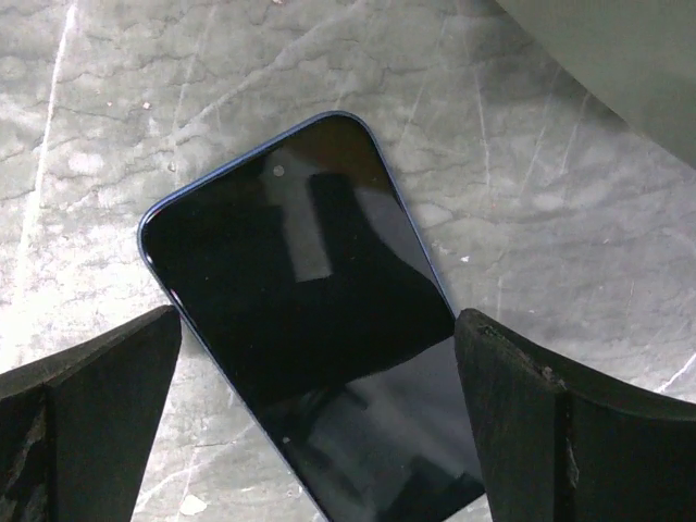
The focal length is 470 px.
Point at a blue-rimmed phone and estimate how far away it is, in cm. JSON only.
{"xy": [311, 305], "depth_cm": 15.4}
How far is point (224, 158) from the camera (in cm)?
14.1
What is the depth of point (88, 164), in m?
0.14
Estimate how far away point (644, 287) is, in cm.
16.1
